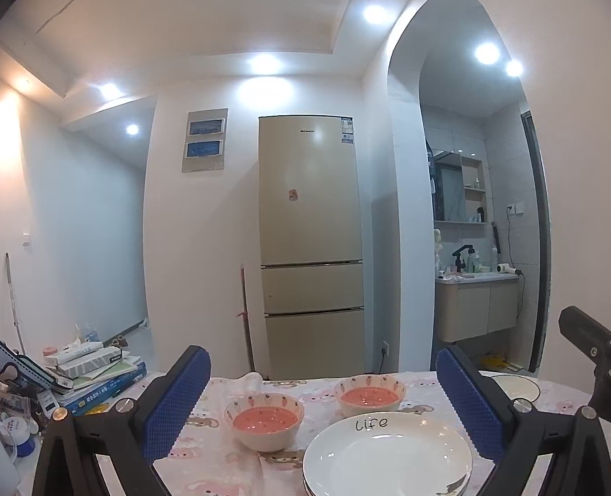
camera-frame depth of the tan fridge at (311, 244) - 53 in
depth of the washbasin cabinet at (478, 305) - 60 in
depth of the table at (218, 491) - 9 in
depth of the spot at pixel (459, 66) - 55 in
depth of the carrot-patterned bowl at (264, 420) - 15 in
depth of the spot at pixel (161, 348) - 68 in
